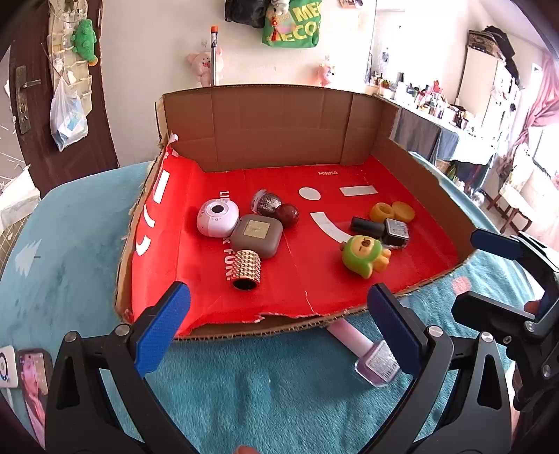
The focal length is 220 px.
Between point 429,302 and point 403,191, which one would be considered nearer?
point 429,302

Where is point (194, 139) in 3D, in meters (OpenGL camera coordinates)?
(-0.123, 0.123, -0.284)

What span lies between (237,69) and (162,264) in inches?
49.39

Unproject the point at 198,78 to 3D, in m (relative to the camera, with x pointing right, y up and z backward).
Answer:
(-0.433, 0.795, -0.932)

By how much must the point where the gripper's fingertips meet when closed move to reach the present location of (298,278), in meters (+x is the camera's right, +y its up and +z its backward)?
(0.020, -0.019, -0.072)

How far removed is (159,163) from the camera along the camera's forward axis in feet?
0.74

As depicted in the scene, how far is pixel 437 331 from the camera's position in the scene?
0.06m

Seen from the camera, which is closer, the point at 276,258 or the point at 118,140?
the point at 276,258

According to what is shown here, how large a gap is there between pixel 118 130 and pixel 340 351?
1559 mm

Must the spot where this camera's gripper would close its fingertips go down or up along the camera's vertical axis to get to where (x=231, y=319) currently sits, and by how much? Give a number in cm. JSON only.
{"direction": "down", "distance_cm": 4.3}

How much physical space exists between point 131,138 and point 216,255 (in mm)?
1383

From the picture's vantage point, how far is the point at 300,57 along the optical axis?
1039mm

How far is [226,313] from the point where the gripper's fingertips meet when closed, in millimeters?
72

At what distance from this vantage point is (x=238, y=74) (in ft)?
3.39

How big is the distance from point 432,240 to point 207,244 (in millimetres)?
290

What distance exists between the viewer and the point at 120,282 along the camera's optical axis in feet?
0.38

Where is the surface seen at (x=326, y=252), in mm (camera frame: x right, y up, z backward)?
(53, -32, -229)

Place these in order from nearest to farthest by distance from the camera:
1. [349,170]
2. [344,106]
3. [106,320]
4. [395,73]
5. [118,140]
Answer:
1. [106,320]
2. [344,106]
3. [349,170]
4. [118,140]
5. [395,73]

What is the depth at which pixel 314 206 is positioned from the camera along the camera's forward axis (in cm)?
28.3

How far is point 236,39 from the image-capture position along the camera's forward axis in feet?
2.85

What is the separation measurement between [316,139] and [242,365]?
0.32 metres

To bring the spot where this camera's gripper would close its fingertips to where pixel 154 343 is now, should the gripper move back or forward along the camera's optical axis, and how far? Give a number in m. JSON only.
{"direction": "back", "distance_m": 0.065}

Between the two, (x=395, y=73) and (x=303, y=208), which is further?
(x=395, y=73)

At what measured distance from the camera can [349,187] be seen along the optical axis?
330 mm

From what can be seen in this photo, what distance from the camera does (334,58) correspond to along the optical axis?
3.543 ft

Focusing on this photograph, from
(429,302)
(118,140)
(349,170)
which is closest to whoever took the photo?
(429,302)

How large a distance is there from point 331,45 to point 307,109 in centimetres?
125.3
